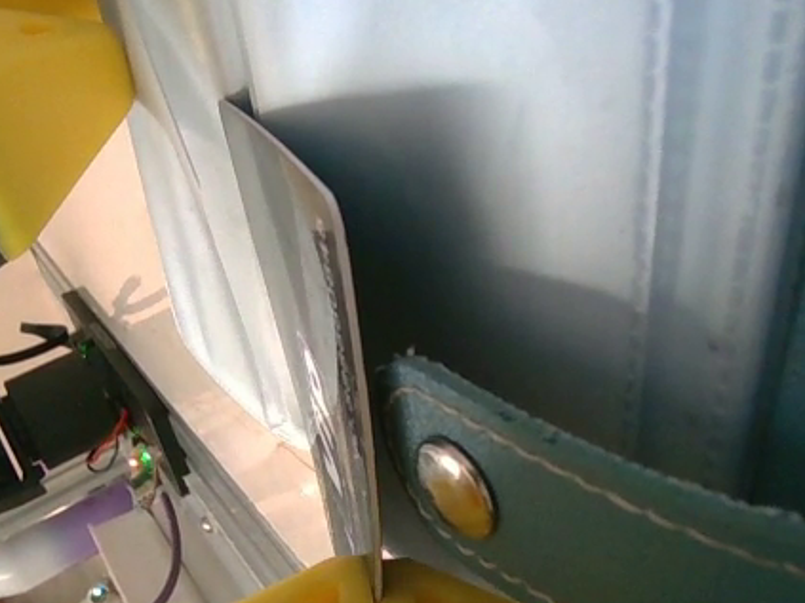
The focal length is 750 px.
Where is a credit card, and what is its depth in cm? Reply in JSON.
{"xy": [309, 280], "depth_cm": 8.8}
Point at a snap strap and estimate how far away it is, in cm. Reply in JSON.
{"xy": [680, 537], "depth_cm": 5.1}
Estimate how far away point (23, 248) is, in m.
0.126
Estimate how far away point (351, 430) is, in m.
0.084
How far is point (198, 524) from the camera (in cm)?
45.8
